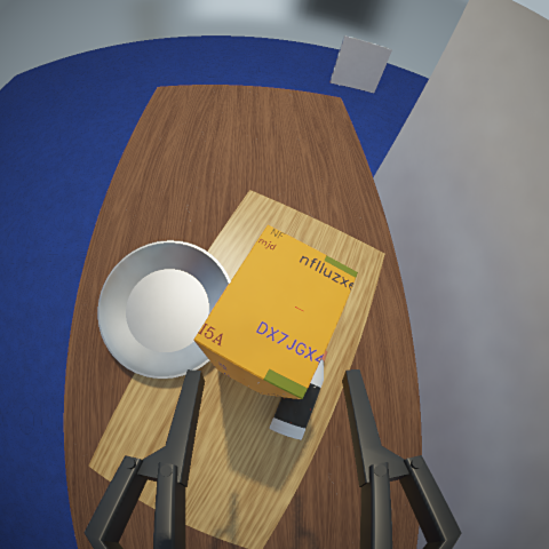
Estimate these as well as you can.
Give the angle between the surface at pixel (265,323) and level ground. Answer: 0°.
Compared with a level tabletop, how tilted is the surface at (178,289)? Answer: 0°.
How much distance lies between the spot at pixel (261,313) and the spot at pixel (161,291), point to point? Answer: 27.1 cm.
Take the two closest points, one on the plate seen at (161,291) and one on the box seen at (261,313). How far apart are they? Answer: 0.8 cm.
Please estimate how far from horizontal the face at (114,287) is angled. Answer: 32°.
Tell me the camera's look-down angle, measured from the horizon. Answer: 64°.
